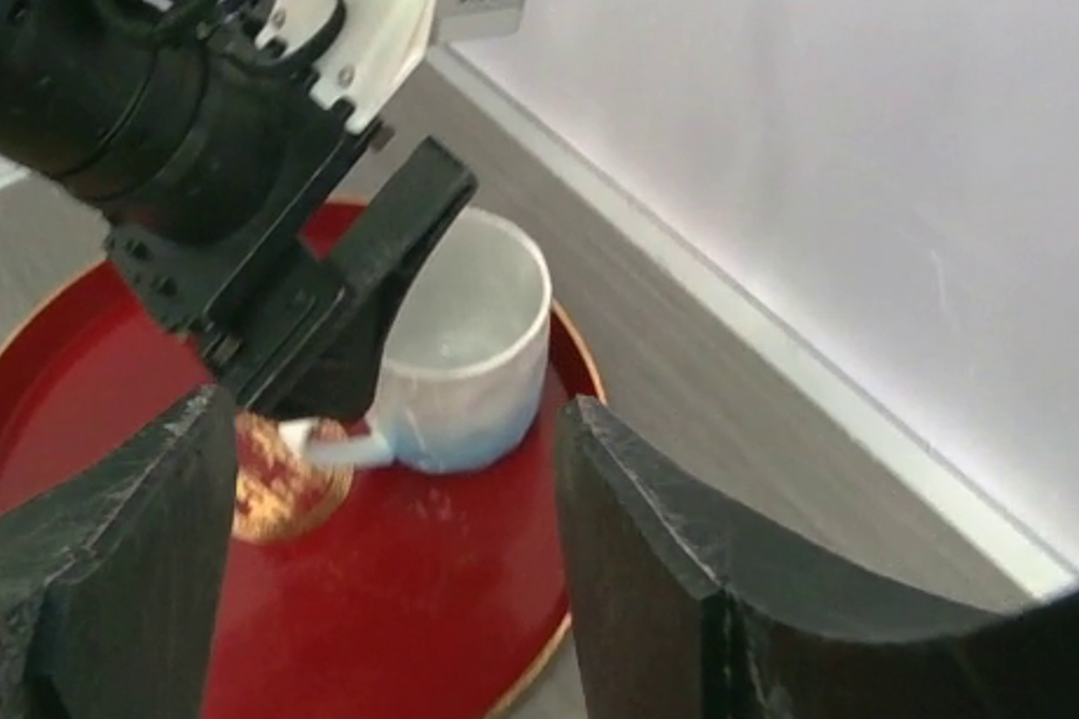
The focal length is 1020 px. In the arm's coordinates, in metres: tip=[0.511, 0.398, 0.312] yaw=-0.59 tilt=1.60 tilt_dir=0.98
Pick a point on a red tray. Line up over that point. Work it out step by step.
Red tray: pixel (392, 612)
Where the gripper would land: below the image
Gap right in the image ≈ -0.015 m
Gap up in the image ≈ 0.095 m
Image right, in the arm's axes = (cos(yaw), sin(yaw)) = (cos(-0.59), sin(-0.59)) = (0.831, -0.556)
Image up, in the arm's axes = (-sin(yaw), cos(yaw)) = (0.556, 0.831)
Move = gap right × image right + gap up × image up = -0.015 × (0.831, -0.556) + 0.095 × (0.556, 0.831) = (0.040, 0.087) m
Target = tip + move = (0.511, 0.398) + (0.040, 0.087) = (0.551, 0.485) m
Length of the move = √(0.040² + 0.087²) = 0.096 m
Lined up already (within 0.02 m)? 0.096 ≥ 0.02, so no
